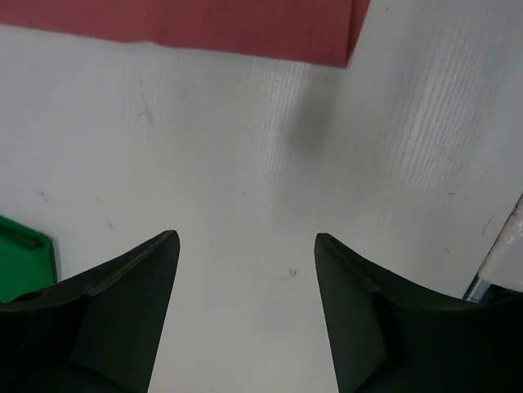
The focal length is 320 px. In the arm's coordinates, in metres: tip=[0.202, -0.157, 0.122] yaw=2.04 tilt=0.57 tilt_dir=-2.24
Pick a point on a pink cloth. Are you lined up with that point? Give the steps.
Pink cloth: pixel (316, 32)
Spot straight below the gripper: (289, 173)
Gap right in the picture ≈ 0.015 m
Gap up in the picture ≈ 0.098 m
Picture right, in the arm's axes = (cos(yaw), sin(yaw)) = (cos(2.04), sin(2.04)) = (-0.452, 0.892)
Picture up, in the arm's axes = (-sin(yaw), cos(yaw)) = (-0.892, -0.452)
Move = gap right * picture right + gap up * picture up = 0.015 * (-0.452, 0.892) + 0.098 * (-0.892, -0.452) = (-0.094, -0.031) m
Goal = tip + move = (0.202, -0.157) + (-0.094, -0.031) = (0.108, -0.188) m
Length of the move = sqrt((-0.094)^2 + (-0.031)^2) = 0.099 m
Lined up (within 0.02 m)? 0.099 >= 0.02, so no
